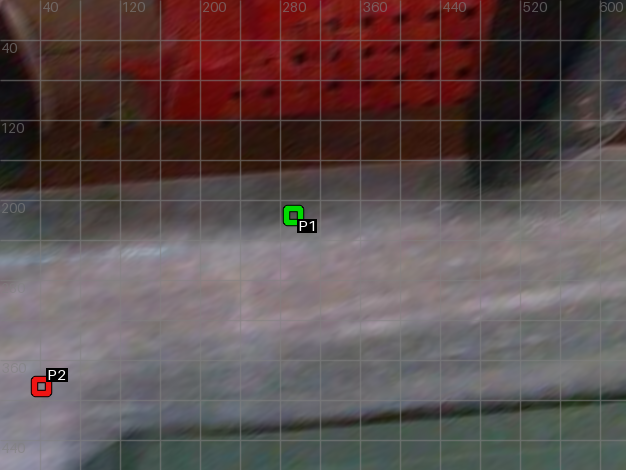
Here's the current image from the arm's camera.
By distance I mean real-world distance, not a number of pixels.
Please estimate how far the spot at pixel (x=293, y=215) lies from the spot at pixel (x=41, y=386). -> Approximately 4.9cm.
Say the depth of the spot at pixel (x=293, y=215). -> Close to 9.3cm.
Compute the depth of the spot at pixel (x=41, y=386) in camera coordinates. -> About 10.6cm from the camera.
